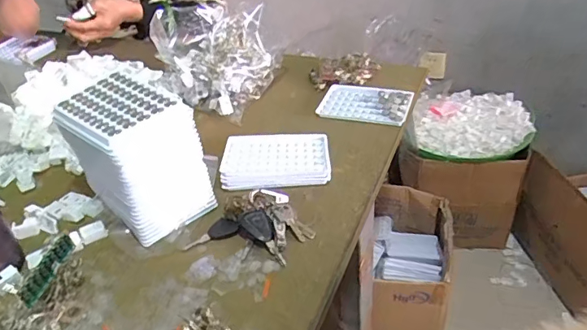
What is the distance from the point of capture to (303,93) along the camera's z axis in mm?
758

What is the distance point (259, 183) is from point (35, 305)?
25.5cm

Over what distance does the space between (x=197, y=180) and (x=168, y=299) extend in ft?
0.446

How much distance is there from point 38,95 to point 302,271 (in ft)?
1.648

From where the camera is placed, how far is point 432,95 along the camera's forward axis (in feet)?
4.713

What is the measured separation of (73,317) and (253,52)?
47.0cm

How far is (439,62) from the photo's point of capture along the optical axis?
60.45 inches

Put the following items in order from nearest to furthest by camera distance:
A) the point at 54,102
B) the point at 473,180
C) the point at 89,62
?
the point at 54,102 < the point at 89,62 < the point at 473,180

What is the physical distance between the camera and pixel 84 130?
455 mm

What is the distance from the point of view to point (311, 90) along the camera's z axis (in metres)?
0.773

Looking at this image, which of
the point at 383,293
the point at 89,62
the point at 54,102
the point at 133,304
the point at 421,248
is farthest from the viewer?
the point at 421,248

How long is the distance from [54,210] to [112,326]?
211mm

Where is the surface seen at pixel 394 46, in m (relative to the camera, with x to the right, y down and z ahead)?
(0.345, -0.403, 1.594)

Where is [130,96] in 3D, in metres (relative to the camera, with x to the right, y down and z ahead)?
(-0.171, -0.072, 0.492)

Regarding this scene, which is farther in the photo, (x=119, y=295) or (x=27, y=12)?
(x=27, y=12)

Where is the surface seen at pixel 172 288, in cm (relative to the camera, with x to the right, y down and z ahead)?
(-11.5, 11.8, 44.4)

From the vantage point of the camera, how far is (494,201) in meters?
1.244

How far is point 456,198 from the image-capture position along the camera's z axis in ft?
4.083

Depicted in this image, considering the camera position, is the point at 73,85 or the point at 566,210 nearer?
the point at 73,85

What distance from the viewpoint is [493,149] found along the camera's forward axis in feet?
4.012

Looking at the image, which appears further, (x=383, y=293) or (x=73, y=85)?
(x=383, y=293)

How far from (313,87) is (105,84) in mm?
360

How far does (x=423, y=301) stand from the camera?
928mm
